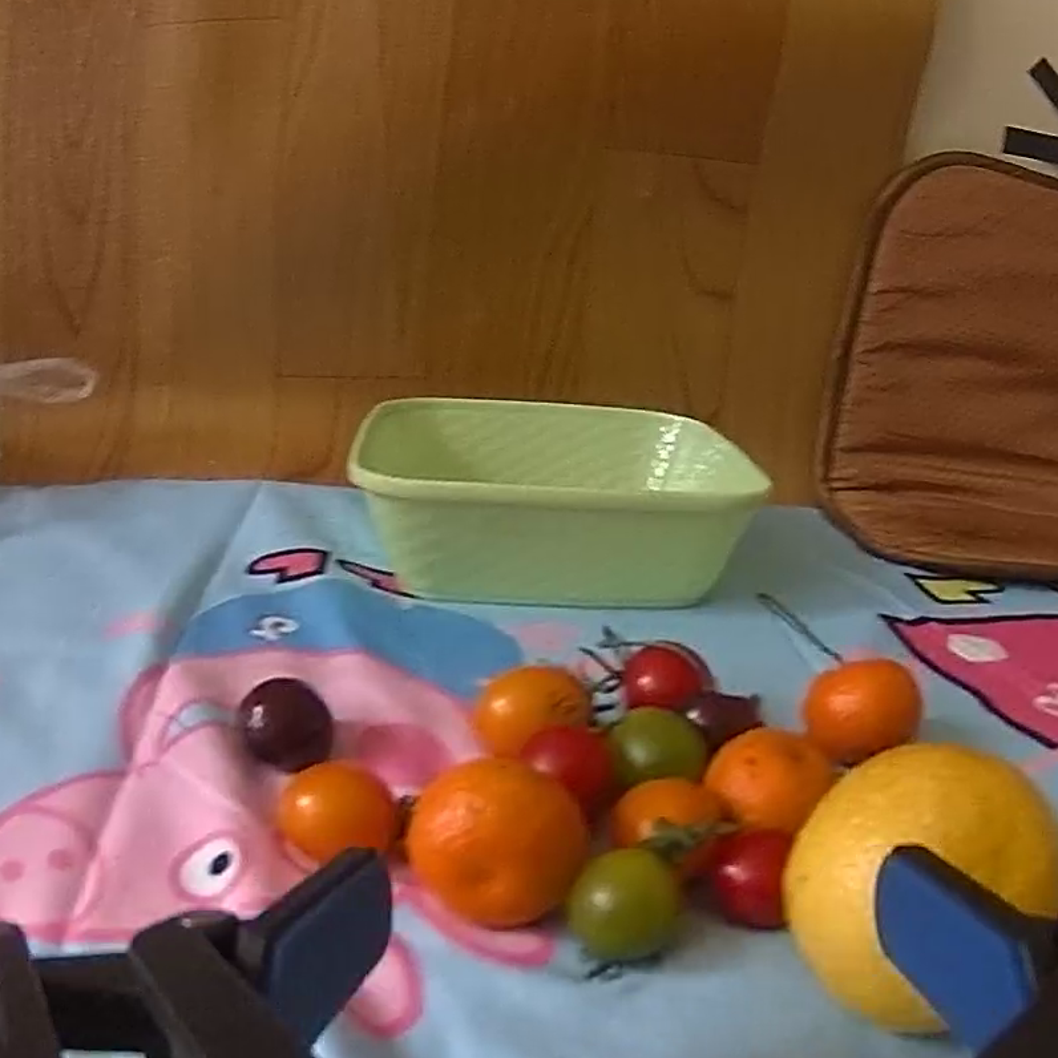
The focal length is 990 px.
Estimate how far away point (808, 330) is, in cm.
59.0
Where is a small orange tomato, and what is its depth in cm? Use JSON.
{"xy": [330, 808], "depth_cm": 23.6}
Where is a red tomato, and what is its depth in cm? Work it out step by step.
Position in the image: (743, 873)
Endpoints: (742, 925), (750, 831)
Size in pixels = √((750 − 742)² + (925 − 831)²) = 94 px
Physical size ≈ 2.4 cm
Depth = focal length × physical size / size in pixels = 990 × 2.4 / 94 = 25.3 cm
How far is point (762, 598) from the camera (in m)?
0.440
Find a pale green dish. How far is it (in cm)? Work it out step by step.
Position in the image: (492, 503)
Endpoints: (364, 494), (750, 515)
Size in pixels = √((750 − 364)² + (515 − 494)²) = 387 px
Physical size ≈ 15.2 cm
Depth = focal length × physical size / size in pixels = 990 × 15.2 / 387 = 38.9 cm
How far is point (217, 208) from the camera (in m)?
0.485
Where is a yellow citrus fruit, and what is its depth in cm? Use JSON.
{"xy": [957, 802], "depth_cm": 20.1}
